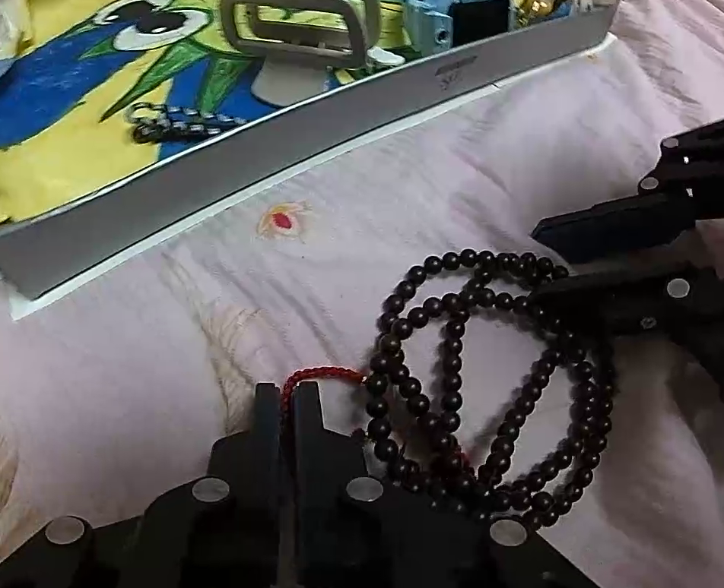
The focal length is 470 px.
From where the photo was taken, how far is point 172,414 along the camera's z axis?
111mm

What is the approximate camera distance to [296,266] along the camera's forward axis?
13.8cm

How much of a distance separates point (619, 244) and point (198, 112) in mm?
161

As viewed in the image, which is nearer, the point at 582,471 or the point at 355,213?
the point at 582,471

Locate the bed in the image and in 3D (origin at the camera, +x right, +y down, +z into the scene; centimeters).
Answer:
(125,344), at (-6.7, 1.5, 12.1)

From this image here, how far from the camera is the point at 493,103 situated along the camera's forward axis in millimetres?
185

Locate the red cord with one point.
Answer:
(323, 374)

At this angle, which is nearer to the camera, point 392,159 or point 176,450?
point 176,450

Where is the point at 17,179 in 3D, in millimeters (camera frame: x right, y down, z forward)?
(-128, -43, 137)

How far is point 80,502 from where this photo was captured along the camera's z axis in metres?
0.095

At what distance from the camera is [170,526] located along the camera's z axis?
6.5 centimetres

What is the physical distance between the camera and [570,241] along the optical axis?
146 mm

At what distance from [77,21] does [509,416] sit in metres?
0.302

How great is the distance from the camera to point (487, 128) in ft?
0.578

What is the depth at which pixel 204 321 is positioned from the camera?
0.413 ft

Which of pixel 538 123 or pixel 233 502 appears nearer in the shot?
pixel 233 502

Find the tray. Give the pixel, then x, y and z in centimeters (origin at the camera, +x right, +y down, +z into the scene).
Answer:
[277,162], at (-2.7, -4.4, 15.0)

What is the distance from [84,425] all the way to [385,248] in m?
0.102

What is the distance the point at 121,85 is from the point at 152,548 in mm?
198

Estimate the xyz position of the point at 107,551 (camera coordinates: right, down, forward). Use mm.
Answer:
(-40, 44, 61)
